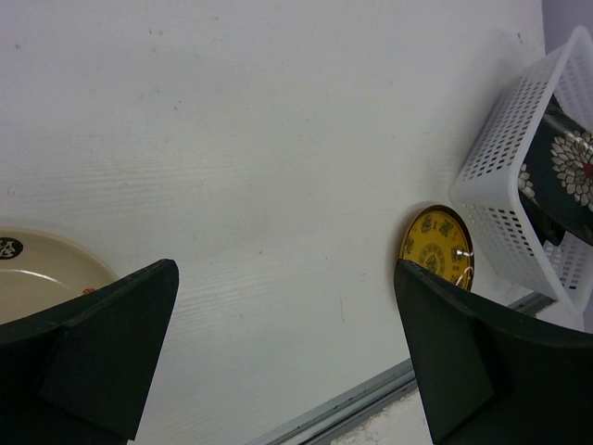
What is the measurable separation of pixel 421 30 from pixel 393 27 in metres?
0.055

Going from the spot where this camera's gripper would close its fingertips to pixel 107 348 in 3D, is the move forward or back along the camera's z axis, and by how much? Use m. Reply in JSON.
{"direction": "back", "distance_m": 0.054}

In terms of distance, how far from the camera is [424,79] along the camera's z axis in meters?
0.461

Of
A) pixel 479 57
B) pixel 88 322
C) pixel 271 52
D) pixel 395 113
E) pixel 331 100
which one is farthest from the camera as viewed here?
pixel 479 57

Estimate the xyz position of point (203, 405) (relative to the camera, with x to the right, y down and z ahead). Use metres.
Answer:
(-0.077, 0.143, 0.289)

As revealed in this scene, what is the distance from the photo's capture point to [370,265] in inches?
15.71

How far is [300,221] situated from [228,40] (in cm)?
17.0

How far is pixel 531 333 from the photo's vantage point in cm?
7.0

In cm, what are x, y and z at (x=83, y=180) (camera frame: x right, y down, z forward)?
(-14.6, -3.2, 24.3)

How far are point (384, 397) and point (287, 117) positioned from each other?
0.324m

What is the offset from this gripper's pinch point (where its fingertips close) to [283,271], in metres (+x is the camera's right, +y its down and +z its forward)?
(-0.008, 0.024, 0.186)

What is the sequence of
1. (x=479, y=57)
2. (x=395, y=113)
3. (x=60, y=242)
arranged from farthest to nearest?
(x=479, y=57) > (x=395, y=113) > (x=60, y=242)

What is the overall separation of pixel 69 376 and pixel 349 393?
1.144 feet

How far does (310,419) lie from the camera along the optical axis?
0.352m

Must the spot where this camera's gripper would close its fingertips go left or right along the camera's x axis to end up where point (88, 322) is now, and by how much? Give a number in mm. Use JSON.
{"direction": "left", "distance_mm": 45}

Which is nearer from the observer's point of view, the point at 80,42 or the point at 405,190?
the point at 80,42

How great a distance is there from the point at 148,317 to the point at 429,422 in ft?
0.316

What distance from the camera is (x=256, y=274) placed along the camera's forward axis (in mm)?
319

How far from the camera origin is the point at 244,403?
1.017 ft

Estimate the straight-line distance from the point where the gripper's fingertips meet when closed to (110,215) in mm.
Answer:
165

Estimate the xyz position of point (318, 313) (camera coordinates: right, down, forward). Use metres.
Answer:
(0.019, 0.085, 0.357)

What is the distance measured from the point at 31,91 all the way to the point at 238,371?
0.253 meters

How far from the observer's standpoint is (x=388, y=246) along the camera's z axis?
41.6cm

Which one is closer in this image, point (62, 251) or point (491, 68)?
point (62, 251)

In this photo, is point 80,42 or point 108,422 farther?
point 80,42

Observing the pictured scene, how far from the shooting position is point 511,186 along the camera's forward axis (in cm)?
38.2

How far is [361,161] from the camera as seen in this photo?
395mm
